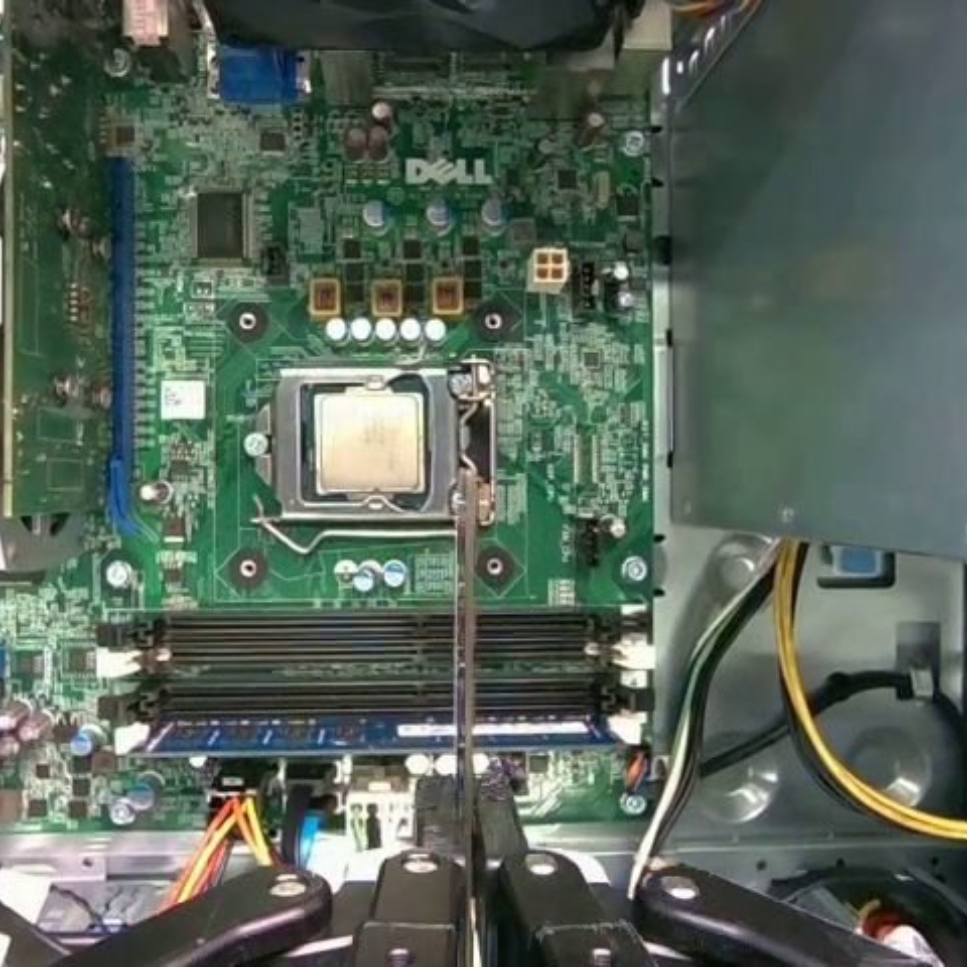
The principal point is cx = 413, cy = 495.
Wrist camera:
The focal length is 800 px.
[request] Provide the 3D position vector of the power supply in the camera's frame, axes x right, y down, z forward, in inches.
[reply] (3.4, -1.7, 6.0)
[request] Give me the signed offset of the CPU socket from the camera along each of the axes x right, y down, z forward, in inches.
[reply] (-0.5, -0.6, 9.4)
